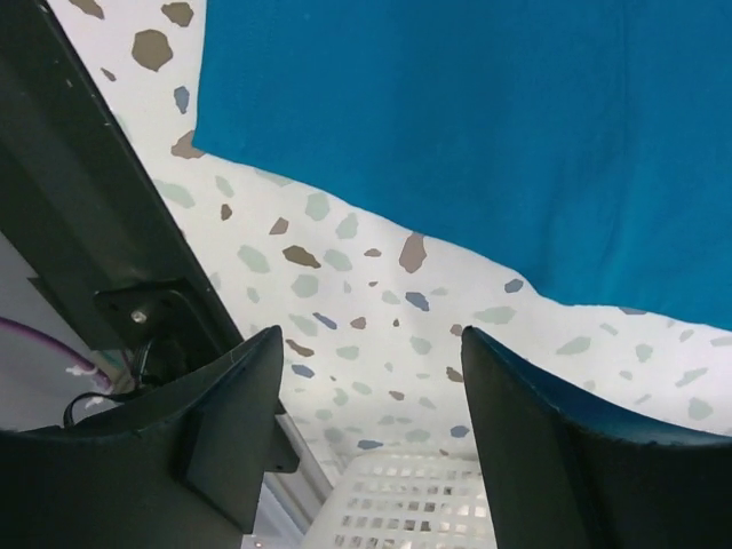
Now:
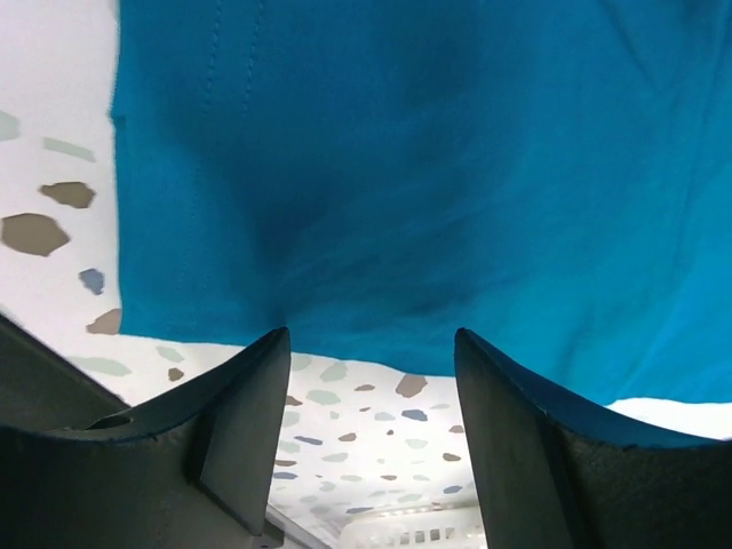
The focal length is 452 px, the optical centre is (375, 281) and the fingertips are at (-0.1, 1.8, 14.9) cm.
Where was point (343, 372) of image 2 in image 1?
[355, 227]
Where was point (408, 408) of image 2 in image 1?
[411, 290]
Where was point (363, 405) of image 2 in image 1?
[371, 278]
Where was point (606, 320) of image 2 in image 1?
[576, 182]
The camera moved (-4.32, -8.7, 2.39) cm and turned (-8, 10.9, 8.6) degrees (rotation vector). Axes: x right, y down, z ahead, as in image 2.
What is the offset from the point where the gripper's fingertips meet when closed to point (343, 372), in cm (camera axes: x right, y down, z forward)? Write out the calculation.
Match in image 1: (355, 227)
Lens distortion: small
Without the rotation = (355, 227) rotated by (8, -10.9, -8.6) degrees = (252, 169)
Disparity in y = 169 - 372 = -203 px
Pixels from centre = 169 - 281 = -112 px
Depth = (focal length · move down - pixels from centre · move ahead) / disparity = (452 · (-8.7) - (-112) · 2.39) / (-203) = (-3932.4 - (-267.68)) / (-203) = -3664.72 / (-203) = 18.1 cm
Right of the camera = (x - centre x) · depth / focal length = (343 - 375) · 18.1 / 452 = -1.3 cm
Down from the camera = (y - centre y) · depth / focal length = (372 - 281) · 18.1 / 452 = 3.6 cm
From the fingertips = (right, down, depth) - fingertips = (-1.3, 3.6, 18.1) - (-0.1, 1.8, 14.9) = (-1.2, 1.8, 3.2) cm
Would closing now pinch that exact spot? no
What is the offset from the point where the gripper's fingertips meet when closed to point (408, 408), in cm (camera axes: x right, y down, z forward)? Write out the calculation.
Match in image 1: (411, 290)
Lens distortion: small
Without the rotation = (411, 290) rotated by (8, -10.9, -8.6) degrees = (321, 228)
Disparity in y = 228 - 408 = -180 px
Pixels from centre = 228 - 281 = -53 px
Depth = (focal length · move down - pixels from centre · move ahead) / disparity = (452 · (-8.7) - (-53) · 2.39) / (-180) = (-3932.4 - (-126.67)) / (-180) = -3805.73 / (-180) = 21.1 cm
Right of the camera = (x - centre x) · depth / focal length = (408 - 375) · 21.1 / 452 = 1.5 cm
Down from the camera = (y - centre y) · depth / focal length = (408 - 281) · 21.1 / 452 = 5.9 cm
From the fingertips = (right, down, depth) - fingertips = (1.5, 5.9, 21.1) - (-0.1, 1.8, 14.9) = (1.6, 4.1, 6.2) cm
Would closing now pinch that exact spot? no
